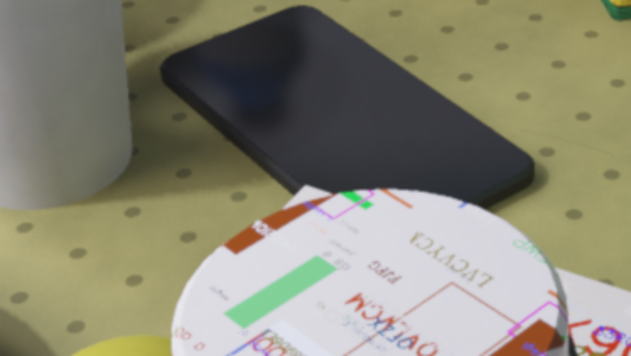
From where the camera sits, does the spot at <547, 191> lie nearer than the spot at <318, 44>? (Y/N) Y.
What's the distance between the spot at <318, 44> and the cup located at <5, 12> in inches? 6.0
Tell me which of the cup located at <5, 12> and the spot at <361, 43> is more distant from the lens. spot at <361, 43>
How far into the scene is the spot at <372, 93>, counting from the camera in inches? 20.4
